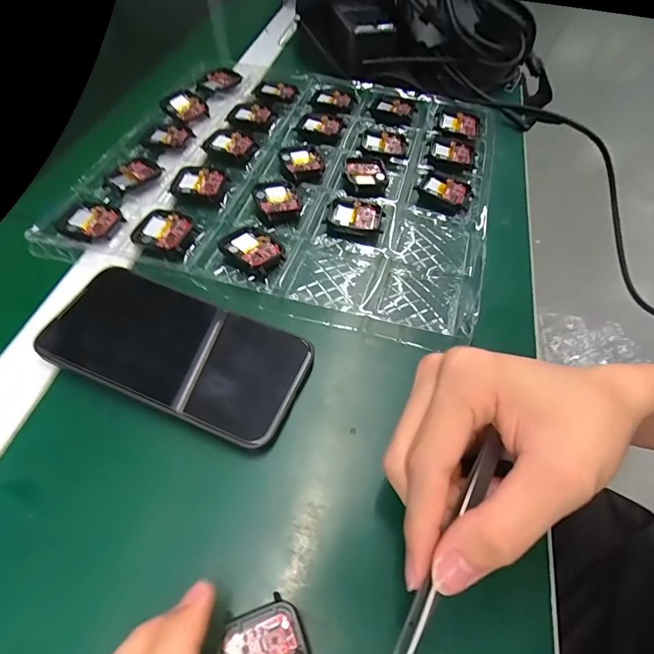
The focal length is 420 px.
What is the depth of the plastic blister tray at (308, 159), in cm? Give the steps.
Endpoints: (25, 231), (473, 335)
Actual size ≈ 41.9 cm
Size in the image = √((473 − 25)² + (335 − 231)²) = 460 px
Distance from the camera = focal length × actual size / size in the image = 420 × 41.9 / 460 = 38.3 cm
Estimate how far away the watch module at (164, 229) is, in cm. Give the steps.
Endpoints: (131, 233), (197, 233)
Actual size ≈ 5.1 cm
Size in the image = 197 − 131 = 66 px
Distance from the camera = focal length × actual size / size in the image = 420 × 5.1 / 66 = 32.5 cm
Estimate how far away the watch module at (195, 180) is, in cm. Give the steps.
Endpoints: (175, 178), (226, 184)
Actual size ≈ 4.3 cm
Size in the image = √((226 − 175)² + (184 − 178)²) = 51 px
Distance from the camera = focal length × actual size / size in the image = 420 × 4.3 / 51 = 35.4 cm
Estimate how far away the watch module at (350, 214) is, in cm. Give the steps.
Endpoints: (327, 211), (381, 223)
Actual size ≈ 4.5 cm
Size in the image = √((381 − 327)² + (223 − 211)²) = 55 px
Distance from the camera = focal length × actual size / size in the image = 420 × 4.5 / 55 = 34.4 cm
